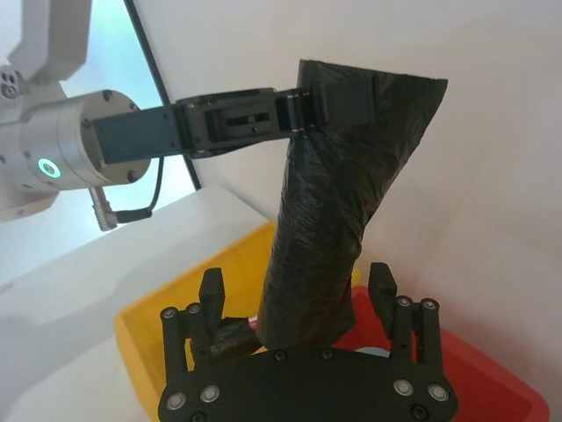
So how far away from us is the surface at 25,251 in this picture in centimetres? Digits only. 80.1
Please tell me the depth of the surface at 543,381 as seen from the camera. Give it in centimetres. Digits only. 29.3
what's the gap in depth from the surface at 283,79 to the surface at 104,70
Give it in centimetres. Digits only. 38.7
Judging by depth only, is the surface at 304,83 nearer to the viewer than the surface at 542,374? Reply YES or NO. YES
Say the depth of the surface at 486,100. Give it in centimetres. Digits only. 23.2
